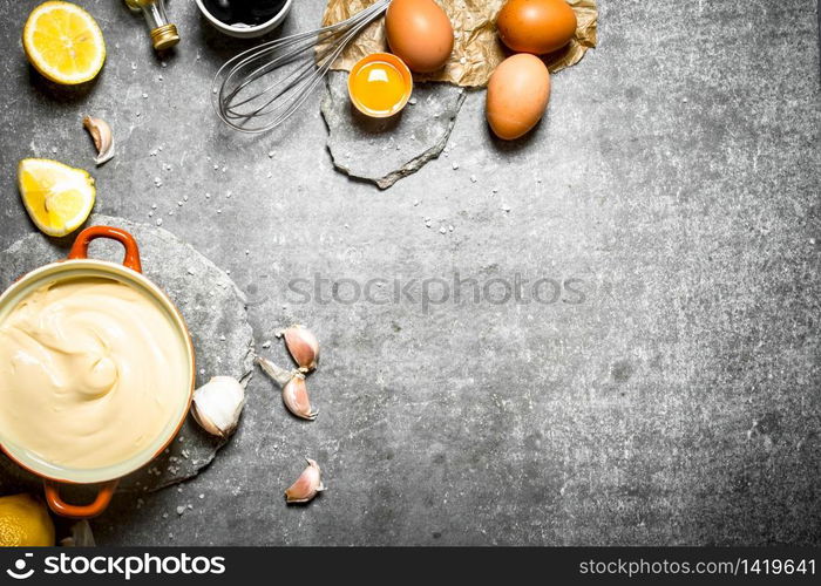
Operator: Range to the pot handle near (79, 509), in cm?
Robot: Around 58.2 cm
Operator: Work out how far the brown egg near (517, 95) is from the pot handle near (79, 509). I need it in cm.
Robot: Around 37.4 cm
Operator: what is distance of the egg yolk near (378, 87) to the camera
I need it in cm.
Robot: Around 65.3 cm
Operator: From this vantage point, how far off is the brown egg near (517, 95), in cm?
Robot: Around 63.5 cm
